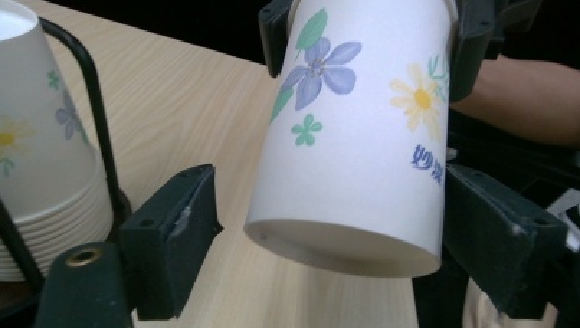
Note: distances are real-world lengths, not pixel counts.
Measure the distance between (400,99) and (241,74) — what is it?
39.6cm

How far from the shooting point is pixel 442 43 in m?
0.094

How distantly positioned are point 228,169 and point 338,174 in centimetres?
23.3

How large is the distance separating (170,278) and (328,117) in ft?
0.177

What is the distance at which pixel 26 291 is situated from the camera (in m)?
0.172

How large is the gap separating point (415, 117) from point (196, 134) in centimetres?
27.5

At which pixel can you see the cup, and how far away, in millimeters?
(359, 125), 77 millimeters

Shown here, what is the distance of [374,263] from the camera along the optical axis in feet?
0.302

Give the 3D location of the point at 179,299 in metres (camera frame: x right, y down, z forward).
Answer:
(-0.027, 0.033, 0.076)

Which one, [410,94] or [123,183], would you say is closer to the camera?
[410,94]

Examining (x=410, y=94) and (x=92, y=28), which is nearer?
(x=410, y=94)

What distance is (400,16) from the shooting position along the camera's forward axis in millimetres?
89

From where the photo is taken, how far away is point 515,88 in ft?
1.035

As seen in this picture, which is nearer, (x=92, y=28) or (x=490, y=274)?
(x=490, y=274)

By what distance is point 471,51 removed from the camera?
0.094 meters

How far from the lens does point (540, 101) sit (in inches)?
12.57

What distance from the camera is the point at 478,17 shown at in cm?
9.9

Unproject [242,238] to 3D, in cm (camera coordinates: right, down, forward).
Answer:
(-3.7, 5.8, 24.4)
